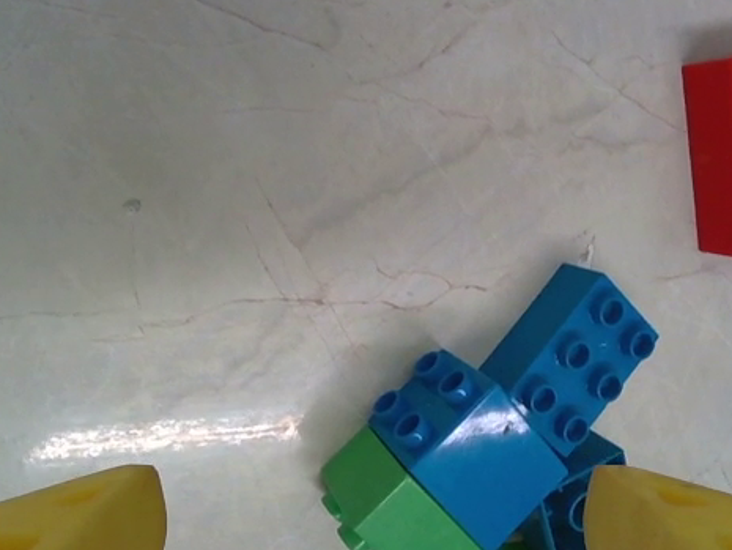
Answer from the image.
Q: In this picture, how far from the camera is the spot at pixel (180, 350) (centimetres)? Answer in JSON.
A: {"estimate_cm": 16.1}
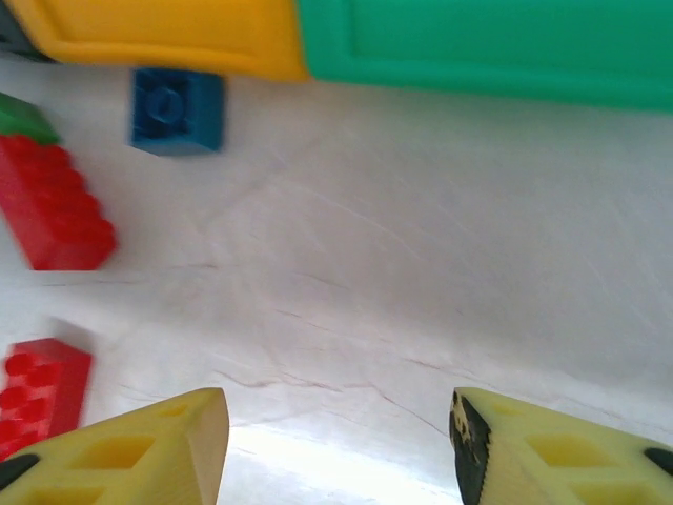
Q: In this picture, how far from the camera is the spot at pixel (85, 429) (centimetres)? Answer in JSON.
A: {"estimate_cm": 7.1}
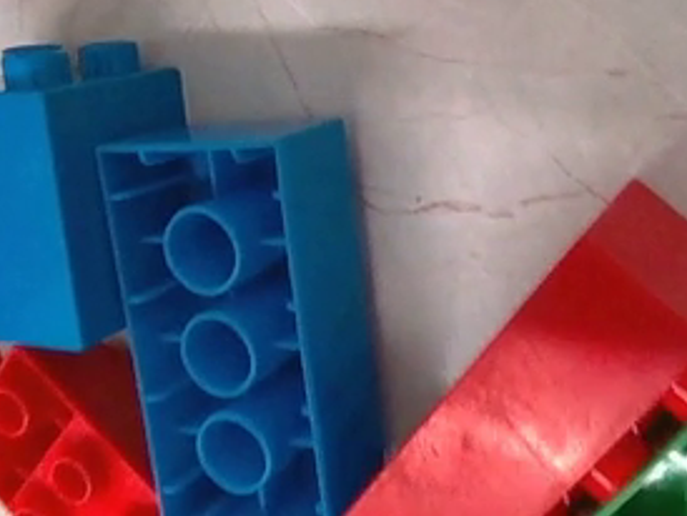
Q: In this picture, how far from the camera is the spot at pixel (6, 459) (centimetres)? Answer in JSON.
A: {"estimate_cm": 18.5}
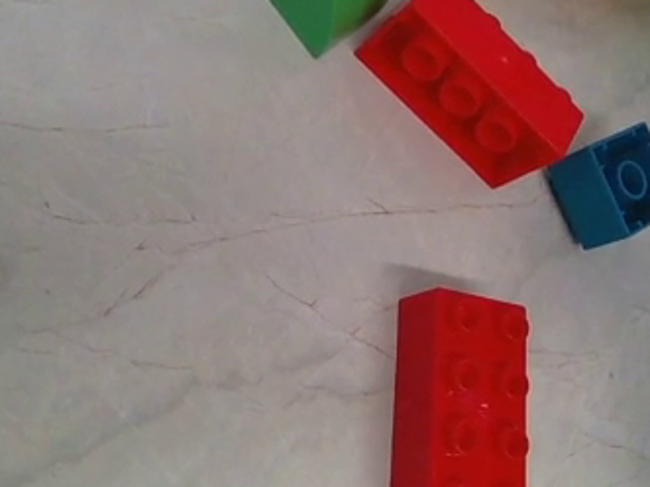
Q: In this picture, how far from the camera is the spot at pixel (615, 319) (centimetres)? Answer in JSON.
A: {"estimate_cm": 26.8}
